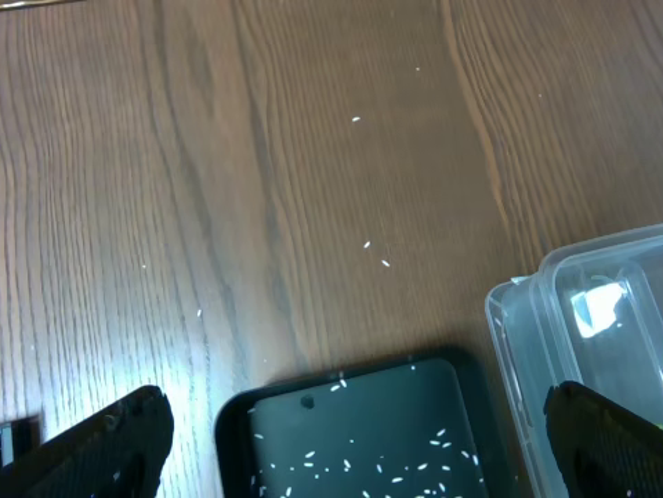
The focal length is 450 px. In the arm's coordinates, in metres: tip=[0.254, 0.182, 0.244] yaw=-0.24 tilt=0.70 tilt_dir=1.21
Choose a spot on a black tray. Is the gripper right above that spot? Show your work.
Black tray: at (322, 435)
Spot straight below the gripper: (320, 373)
Offset right in the image: about 0.002 m
Offset up in the image: about -0.044 m
Image right, in the arm's axes = (cos(yaw), sin(yaw)) = (cos(-0.24), sin(-0.24)) = (0.971, -0.238)
Image up, in the arm's axes = (-sin(yaw), cos(yaw)) = (0.238, 0.971)
Move = offset right * image right + offset up * image up = 0.002 * (0.971, -0.238) + (-0.044) * (0.238, 0.971) = (-0.009, -0.043) m
Goal = tip + move = (0.254, 0.182) + (-0.009, -0.043) = (0.245, 0.139) m
Length of the move = sqrt((-0.009)^2 + (-0.043)^2) = 0.044 m
Lined up (within 0.02 m)? 0.044 >= 0.02, so no
